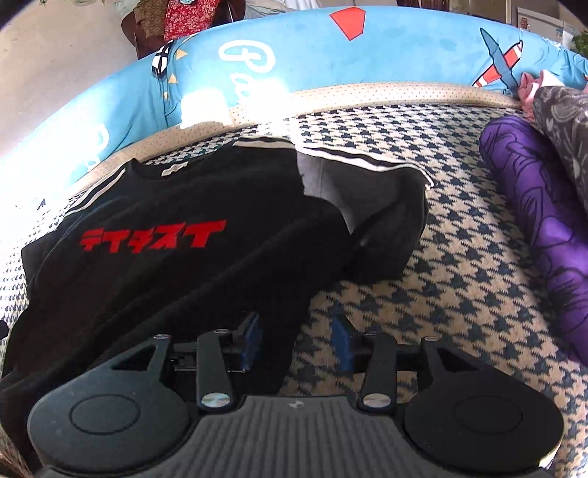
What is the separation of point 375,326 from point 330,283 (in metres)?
0.048

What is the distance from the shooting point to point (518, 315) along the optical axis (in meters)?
0.152

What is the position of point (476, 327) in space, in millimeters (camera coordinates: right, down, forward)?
(128, 51, 158)

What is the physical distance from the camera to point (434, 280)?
18.9cm

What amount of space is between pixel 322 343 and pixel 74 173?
54.4cm

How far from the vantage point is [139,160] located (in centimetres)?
38.7

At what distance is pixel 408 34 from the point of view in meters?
0.302

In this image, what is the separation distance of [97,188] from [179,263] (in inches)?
10.16

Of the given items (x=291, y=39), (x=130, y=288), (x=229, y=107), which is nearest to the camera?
(x=130, y=288)

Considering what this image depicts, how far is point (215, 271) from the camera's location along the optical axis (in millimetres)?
227

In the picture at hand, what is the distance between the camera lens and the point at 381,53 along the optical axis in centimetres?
32.5

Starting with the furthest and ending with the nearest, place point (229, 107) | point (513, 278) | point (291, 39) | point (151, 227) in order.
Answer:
1. point (229, 107)
2. point (291, 39)
3. point (151, 227)
4. point (513, 278)

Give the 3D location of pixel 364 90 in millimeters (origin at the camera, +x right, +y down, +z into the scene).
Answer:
(102, -245, 345)

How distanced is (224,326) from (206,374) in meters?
0.135

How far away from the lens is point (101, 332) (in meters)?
0.210

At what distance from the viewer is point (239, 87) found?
35.8cm

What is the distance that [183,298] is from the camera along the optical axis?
215 mm

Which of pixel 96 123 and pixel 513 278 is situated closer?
pixel 513 278

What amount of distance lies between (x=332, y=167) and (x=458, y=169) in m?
0.142

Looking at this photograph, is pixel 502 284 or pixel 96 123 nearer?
pixel 502 284

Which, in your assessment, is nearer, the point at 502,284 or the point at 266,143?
the point at 502,284

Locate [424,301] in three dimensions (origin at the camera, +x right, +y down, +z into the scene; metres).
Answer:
(0.094, 0.034, 0.182)

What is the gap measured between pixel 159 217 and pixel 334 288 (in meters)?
0.210
